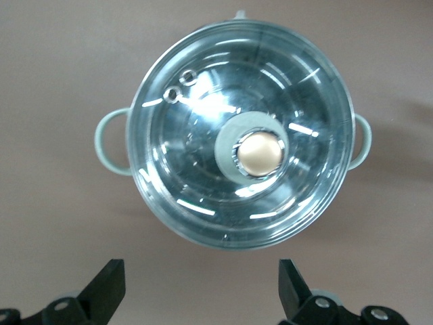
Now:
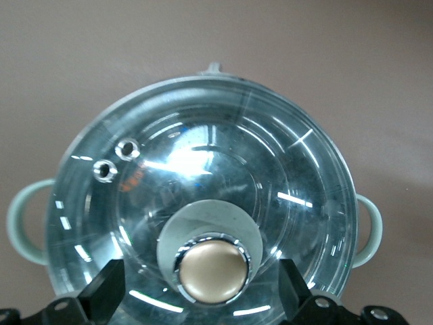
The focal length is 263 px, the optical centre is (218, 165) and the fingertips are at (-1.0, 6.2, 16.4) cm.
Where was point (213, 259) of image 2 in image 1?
[260, 143]
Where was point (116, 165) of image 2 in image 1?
[181, 89]
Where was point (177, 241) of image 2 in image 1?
[230, 140]
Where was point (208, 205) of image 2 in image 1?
[250, 115]
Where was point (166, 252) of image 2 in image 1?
[222, 149]
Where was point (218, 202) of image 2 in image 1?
[256, 112]
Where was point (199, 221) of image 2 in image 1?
[244, 126]
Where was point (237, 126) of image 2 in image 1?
[255, 67]
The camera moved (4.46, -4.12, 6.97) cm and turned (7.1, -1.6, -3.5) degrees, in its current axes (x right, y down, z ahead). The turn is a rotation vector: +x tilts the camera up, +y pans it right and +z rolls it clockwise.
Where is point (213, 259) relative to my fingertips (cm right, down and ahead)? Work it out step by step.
Match in image 1: (260, 143)
Lens distortion: small
Corrected for the turn = (260, 143) rotated by (-7.1, 1.6, 3.5) degrees = (268, 178)
Disparity in y = 178 − 259 = -81 px
Pixels from centre = 178 − 165 = 13 px
Depth = (focal length × move down − pixels from centre × move ahead) / disparity = (263 × (-4.12) − 13 × 6.97) / (-81) = (-1083.56 − 90.61) / (-81) = -1174.17 / (-81) = 14.5 cm
Right of the camera = (x − centre x) × depth / focal length = (213 − 218) × 14.5 / 263 = -0.3 cm
Down from the camera = (y − centre y) × depth / focal length = (259 − 165) × 14.5 / 263 = 5.2 cm
From the fingertips = (right, down, depth) − fingertips = (-0.3, 5.2, 14.5) − (-1.0, 6.2, 16.4) = (0.7, -1.0, -1.9) cm
Between the fingers? maybe
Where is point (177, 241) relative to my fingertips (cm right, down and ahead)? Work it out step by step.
Match in image 1: (230, 140)
Lens distortion: small
Corrected for the turn = (230, 140) rotated by (-7.1, 1.6, 3.5) degrees = (238, 174)
Disparity in y = 174 − 241 = -67 px
Pixels from centre = 174 − 165 = 9 px
Depth = (focal length × move down − pixels from centre × move ahead) / disparity = (263 × (-4.12) − 9 × 6.97) / (-67) = (-1083.56 − 62.73) / (-67) = -1146.29 / (-67) = 17.1 cm
Right of the camera = (x − centre x) × depth / focal length = (177 − 218) × 17.1 / 263 = -2.7 cm
Down from the camera = (y − centre y) × depth / focal length = (241 − 165) × 17.1 / 263 = 4.9 cm
From the fingertips = (right, down, depth) − fingertips = (-2.7, 4.9, 17.1) − (-1.0, 6.2, 16.4) = (-1.7, -1.3, 0.7) cm
Between the fingers? maybe
